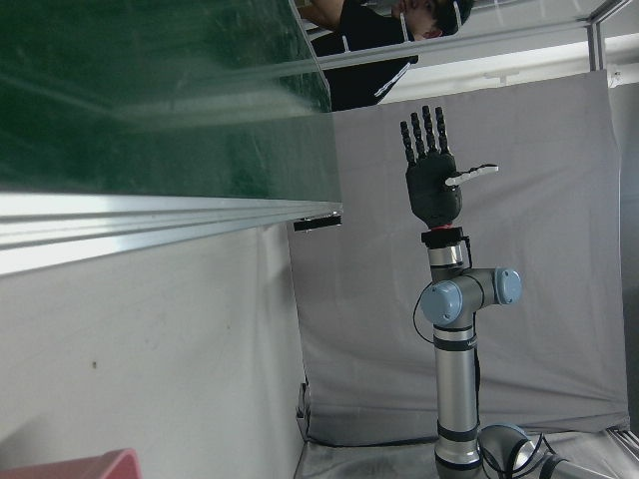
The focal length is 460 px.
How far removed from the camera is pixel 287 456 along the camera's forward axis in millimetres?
1122

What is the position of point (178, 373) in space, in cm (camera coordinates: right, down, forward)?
(-19.0, 17.9, 61.3)

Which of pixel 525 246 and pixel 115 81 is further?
pixel 525 246

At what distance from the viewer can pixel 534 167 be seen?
4.246 ft

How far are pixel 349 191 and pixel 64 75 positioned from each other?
4.092 feet

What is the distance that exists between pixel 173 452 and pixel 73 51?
21.79 inches

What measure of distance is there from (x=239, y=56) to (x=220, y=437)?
606 millimetres

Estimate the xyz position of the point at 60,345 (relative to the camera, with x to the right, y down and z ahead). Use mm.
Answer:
(-227, 93, 400)

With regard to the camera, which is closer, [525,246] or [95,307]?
[95,307]

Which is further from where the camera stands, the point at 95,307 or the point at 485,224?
the point at 485,224

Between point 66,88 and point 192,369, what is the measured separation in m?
0.581

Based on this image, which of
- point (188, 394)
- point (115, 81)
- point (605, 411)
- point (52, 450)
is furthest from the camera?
point (605, 411)

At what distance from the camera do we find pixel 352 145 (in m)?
1.350

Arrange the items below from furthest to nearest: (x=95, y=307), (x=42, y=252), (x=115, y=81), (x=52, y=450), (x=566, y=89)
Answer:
(x=566, y=89) → (x=95, y=307) → (x=52, y=450) → (x=115, y=81) → (x=42, y=252)

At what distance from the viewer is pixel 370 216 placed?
4.475 ft

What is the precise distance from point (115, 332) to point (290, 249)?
3.122ft

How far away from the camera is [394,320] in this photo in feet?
4.564

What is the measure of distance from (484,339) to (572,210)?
0.445 m

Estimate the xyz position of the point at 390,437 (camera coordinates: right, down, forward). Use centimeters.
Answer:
(20.8, 59.4, 138.1)

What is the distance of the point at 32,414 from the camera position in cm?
36.0

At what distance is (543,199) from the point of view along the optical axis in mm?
1300

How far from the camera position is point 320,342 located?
56.79 inches

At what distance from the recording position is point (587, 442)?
1296 millimetres
